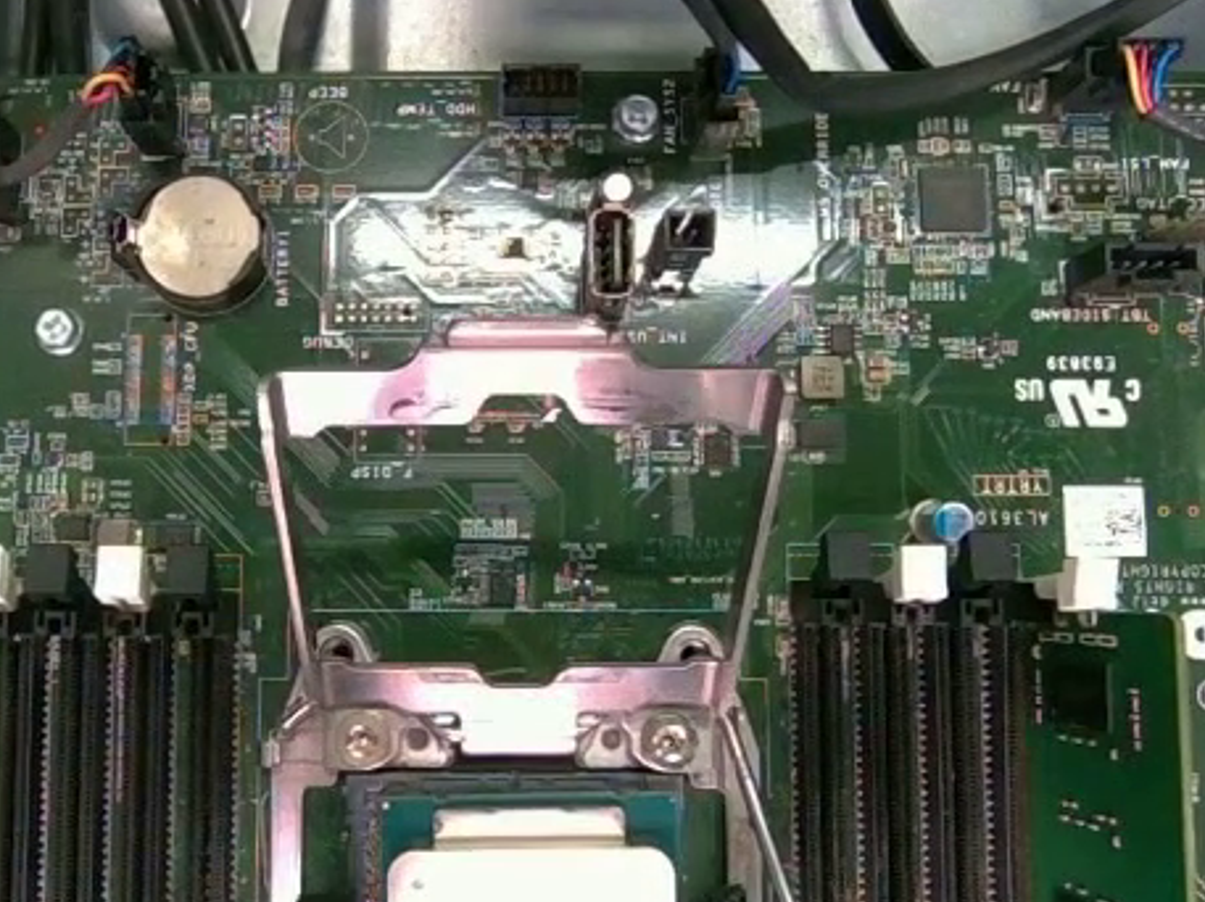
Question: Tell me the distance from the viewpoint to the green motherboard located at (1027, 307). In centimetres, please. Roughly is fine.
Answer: 17 cm

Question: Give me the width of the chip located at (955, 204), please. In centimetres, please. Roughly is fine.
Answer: 1 cm

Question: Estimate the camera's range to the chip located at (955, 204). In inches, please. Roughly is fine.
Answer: 7 in

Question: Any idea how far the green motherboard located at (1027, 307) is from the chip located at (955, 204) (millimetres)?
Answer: 20 mm

